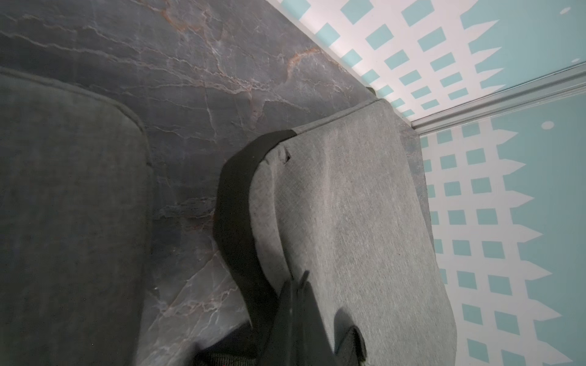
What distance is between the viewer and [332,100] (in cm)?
25.1

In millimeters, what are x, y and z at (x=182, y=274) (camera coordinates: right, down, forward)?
(-63, 50, 115)

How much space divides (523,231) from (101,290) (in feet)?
1.938

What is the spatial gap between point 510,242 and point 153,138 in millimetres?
582

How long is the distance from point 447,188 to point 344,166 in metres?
0.443

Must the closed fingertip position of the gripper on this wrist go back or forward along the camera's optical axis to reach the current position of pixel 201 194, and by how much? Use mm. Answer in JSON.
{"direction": "forward", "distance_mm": 34}

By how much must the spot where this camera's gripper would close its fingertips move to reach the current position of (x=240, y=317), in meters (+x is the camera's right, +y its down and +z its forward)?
(-0.036, 0.034, 0.038)

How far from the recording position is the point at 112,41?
11.0 centimetres

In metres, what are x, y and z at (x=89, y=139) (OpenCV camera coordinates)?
(-0.087, -0.016, 0.086)

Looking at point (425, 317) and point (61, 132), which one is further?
point (425, 317)

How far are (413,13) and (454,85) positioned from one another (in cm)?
20.7

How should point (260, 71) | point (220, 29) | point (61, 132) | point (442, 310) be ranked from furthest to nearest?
1. point (442, 310)
2. point (260, 71)
3. point (220, 29)
4. point (61, 132)

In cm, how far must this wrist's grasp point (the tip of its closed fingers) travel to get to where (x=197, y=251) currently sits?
6.5

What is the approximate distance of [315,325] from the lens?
0.068 meters

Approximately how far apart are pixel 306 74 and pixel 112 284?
222 mm

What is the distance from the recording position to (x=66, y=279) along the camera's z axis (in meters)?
0.076

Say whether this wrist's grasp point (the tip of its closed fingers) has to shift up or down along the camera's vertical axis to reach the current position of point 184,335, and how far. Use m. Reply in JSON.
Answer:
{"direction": "down", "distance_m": 0.030}

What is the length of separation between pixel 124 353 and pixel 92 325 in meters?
0.019

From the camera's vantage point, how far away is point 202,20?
0.489ft

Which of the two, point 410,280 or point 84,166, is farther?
point 410,280

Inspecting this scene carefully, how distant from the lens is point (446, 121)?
481mm

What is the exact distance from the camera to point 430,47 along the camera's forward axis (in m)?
0.319

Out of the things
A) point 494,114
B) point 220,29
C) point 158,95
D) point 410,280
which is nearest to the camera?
point 158,95

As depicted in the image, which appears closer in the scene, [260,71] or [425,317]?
[260,71]

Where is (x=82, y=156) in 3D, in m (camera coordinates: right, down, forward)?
(-0.087, -0.008, 0.084)

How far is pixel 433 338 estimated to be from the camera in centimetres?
27.3

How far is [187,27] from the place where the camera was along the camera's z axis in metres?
0.140
